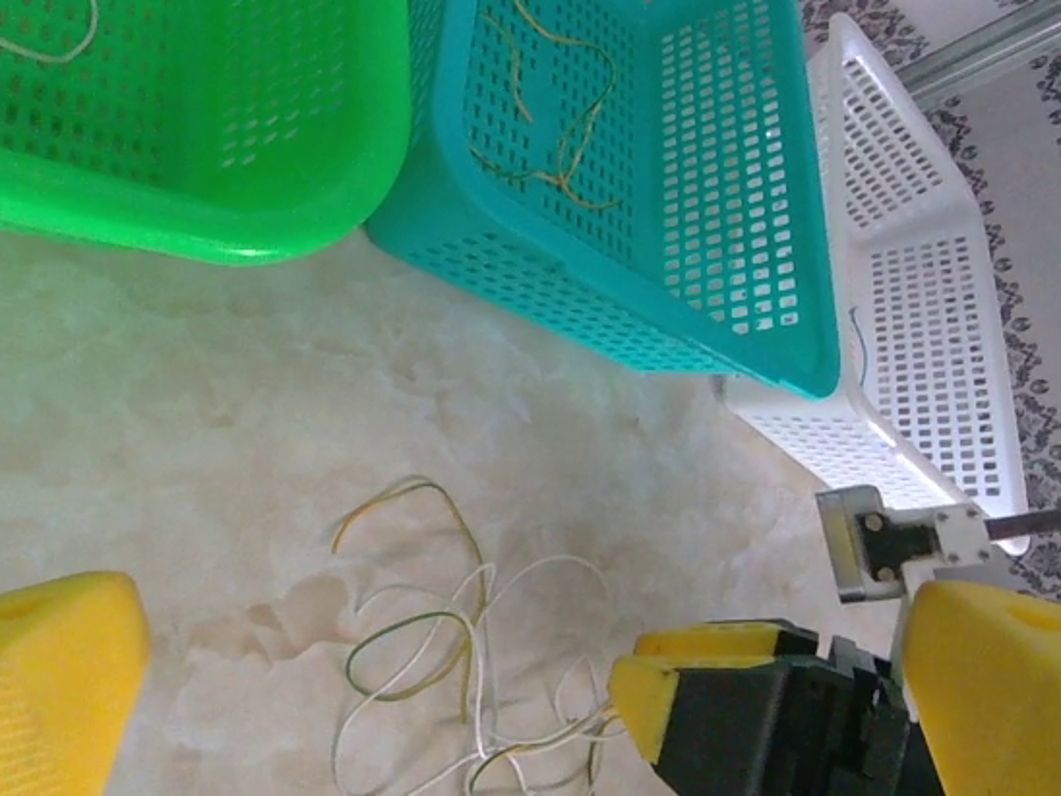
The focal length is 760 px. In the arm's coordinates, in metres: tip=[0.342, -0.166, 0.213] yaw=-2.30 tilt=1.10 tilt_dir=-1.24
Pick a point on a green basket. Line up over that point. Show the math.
Green basket: pixel (202, 206)
Spot straight below the gripper: (64, 652)
Offset right in the picture: about -0.018 m, after correcting for the viewing angle (in raw pixels, the point is right of the landing spot)
Offset up in the picture: about 0.101 m
Picture right, in the arm's axes = (cos(yaw), sin(yaw)) = (cos(-2.30), sin(-2.30)) = (-0.666, -0.746)
Picture up, in the arm's axes = (-sin(yaw), cos(yaw)) = (0.746, -0.666)
Move = offset right * picture right + offset up * picture up = -0.018 * (-0.666, -0.746) + 0.101 * (0.746, -0.666) = (0.087, -0.054) m
Goal = tip + move = (0.342, -0.166) + (0.087, -0.054) = (0.429, -0.220) m
Length of the move = sqrt(0.087^2 + (-0.054)^2) = 0.102 m
Lined up before moving (within 0.02 m)? 0.102 >= 0.02, so no
